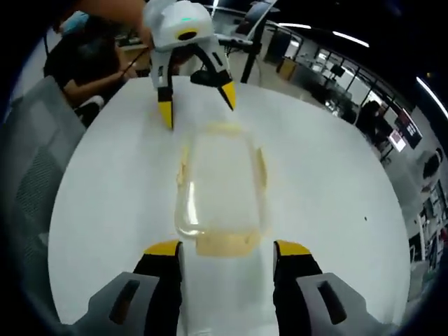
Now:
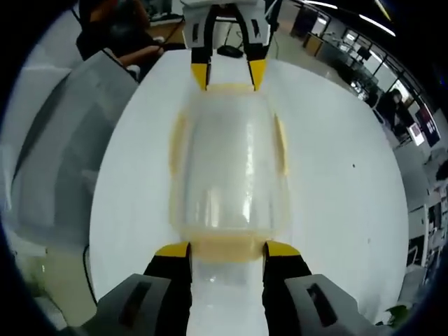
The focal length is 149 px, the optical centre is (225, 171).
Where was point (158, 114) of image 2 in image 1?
[100, 191]
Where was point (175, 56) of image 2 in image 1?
[138, 86]
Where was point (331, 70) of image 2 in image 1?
[305, 92]
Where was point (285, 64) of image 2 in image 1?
[272, 93]
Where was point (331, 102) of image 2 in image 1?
[330, 138]
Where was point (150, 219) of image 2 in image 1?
out of view
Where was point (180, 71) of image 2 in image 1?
[138, 109]
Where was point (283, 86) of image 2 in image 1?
[279, 126]
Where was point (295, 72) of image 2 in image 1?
[285, 103]
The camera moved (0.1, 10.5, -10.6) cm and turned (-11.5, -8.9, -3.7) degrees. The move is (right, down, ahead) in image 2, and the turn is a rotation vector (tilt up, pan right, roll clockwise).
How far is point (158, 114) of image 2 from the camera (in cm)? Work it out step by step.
In image 1: (100, 191)
Lens distortion: too large to triangulate
Depth by eye ≈ 27.2 cm
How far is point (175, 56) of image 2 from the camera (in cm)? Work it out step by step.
In image 1: (138, 86)
Lens distortion: too large to triangulate
Depth by eye ≈ 39.8 cm
